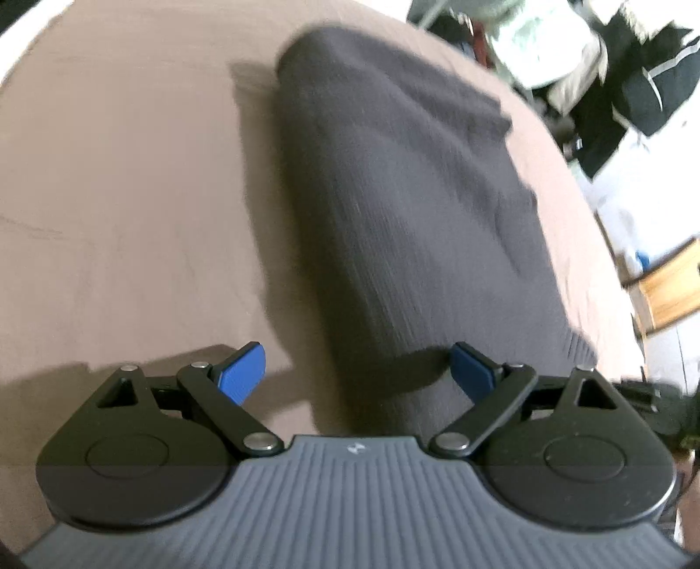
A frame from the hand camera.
Find the depth of the bedsheet at pixel 122,197. No need to be exact. Reply in plain English. -> I'd say 138 mm.
Camera-wise, the point at 255,398 or the point at 176,468, which is closer? Reply in plain English. -> Looks like the point at 176,468.
Of the point at 96,379 and the point at 176,423, which sits deeper in the scene? Reply in plain English. -> That's the point at 96,379.
closer one? the point at 182,340 / the point at 341,453
Reply in plain English. -> the point at 341,453
how far away is the point at 334,223 from the camera in this shot
No need to be exact. Reply in plain English. -> It's 156 mm away.
How far is the point at 96,379 located from the bedsheet at pixel 122,197? No need to be exact. Reply in plain English. -> Straight line: 96 mm.
Distance, the point at 341,453 to the point at 176,468? No need to be exact. Reply in plain English. -> Just about 33 mm.
